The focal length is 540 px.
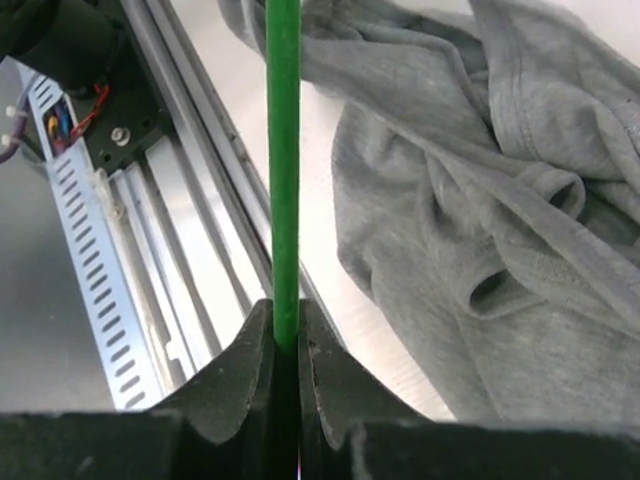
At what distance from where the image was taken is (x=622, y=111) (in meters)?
0.192

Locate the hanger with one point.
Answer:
(283,112)

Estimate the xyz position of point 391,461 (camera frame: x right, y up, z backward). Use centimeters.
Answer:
(0.4, -1.3, -3.3)

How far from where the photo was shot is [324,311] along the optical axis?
29.3 cm

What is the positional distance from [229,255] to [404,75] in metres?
0.149

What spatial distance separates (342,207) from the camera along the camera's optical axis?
275 mm

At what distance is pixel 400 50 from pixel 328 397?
0.208 m

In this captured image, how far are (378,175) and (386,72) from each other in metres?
0.049

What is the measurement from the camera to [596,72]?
0.214 m

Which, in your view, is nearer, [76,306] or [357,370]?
[357,370]

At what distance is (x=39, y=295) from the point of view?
39.6 centimetres

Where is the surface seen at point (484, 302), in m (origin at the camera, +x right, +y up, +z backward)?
(0.061, -0.023, -0.203)

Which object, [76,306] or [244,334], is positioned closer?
[244,334]

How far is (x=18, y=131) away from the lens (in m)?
0.447

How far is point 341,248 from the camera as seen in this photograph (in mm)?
276

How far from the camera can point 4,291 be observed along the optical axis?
0.415 m

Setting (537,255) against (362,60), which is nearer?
(537,255)
